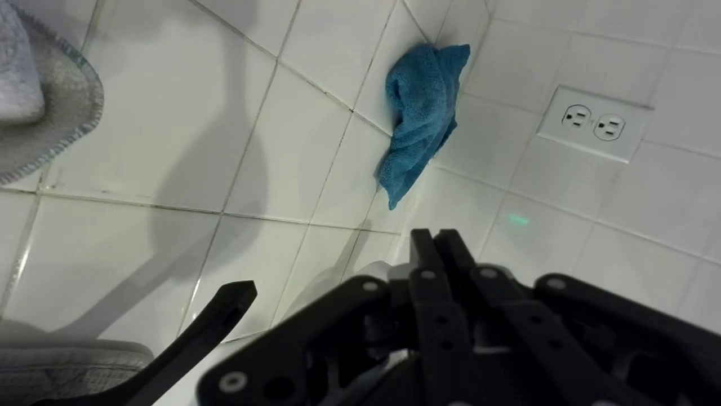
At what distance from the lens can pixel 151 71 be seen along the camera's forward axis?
8.50 inches

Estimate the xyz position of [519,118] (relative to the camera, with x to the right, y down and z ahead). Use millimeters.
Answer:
(205, -116, 544)

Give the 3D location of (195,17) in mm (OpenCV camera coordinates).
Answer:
(-91, -103, 225)

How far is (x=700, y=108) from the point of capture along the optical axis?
0.469 m

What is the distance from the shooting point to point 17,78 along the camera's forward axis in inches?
5.84

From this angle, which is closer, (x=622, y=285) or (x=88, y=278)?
(x=88, y=278)

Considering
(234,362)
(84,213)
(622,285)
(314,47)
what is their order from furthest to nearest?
(622,285) → (314,47) → (84,213) → (234,362)

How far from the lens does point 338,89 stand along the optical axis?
1.163 feet

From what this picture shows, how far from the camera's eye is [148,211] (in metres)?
0.246

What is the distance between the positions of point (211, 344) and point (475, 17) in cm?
49.9

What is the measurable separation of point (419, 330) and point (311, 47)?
26.4 cm

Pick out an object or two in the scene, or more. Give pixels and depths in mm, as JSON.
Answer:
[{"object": "dark handle", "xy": [197, 336], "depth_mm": 241}]

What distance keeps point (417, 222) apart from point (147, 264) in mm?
403

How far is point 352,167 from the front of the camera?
1.389 ft

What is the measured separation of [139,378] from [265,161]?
163 millimetres

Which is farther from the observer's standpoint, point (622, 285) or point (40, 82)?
point (622, 285)

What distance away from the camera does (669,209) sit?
476 mm

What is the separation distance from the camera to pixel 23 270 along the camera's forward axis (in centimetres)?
20.0
